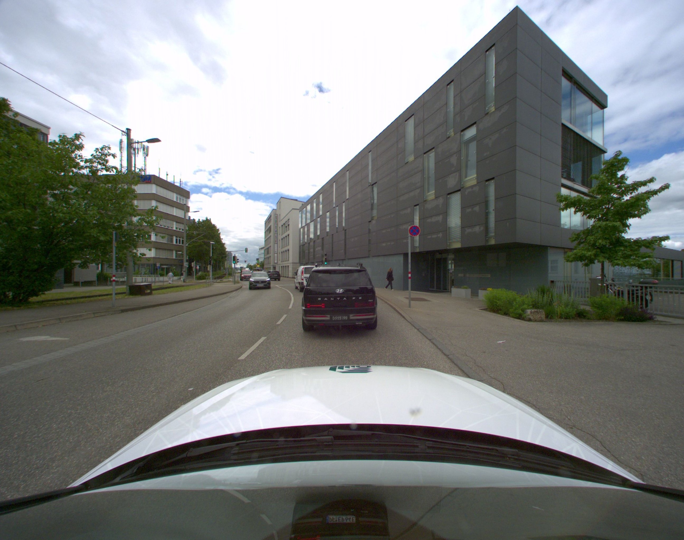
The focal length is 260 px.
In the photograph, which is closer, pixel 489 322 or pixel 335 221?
pixel 489 322

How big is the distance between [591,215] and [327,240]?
27456mm

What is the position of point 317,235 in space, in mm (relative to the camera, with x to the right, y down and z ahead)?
(-4279, -4772, 37837)

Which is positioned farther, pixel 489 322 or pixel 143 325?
pixel 143 325

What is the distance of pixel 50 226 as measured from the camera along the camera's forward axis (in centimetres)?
890

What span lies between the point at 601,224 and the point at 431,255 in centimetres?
1240

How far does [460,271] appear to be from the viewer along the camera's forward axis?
1766cm

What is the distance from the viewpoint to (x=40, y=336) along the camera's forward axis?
6.32 meters

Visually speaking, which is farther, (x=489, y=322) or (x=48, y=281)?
(x=48, y=281)

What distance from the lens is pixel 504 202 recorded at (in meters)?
11.9

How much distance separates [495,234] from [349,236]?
16.9 metres

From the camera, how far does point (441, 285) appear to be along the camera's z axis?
19203 mm

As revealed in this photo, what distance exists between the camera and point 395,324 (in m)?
7.04

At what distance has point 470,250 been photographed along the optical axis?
16682mm

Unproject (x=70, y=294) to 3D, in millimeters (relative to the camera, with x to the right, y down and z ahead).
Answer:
(-18727, 1707, 17320)

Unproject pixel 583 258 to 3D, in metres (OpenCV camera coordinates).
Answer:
(8.78, -0.36, 9.50)

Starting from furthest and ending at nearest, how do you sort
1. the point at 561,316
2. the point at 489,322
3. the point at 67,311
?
the point at 67,311 > the point at 561,316 > the point at 489,322

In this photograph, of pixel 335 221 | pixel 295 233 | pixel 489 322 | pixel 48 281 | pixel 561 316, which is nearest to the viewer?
pixel 489 322

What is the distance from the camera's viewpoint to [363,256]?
24.6m

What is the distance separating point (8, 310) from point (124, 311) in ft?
10.8

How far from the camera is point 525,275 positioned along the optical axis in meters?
14.2

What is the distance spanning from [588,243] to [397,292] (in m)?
9.63

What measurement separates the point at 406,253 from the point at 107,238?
1656cm
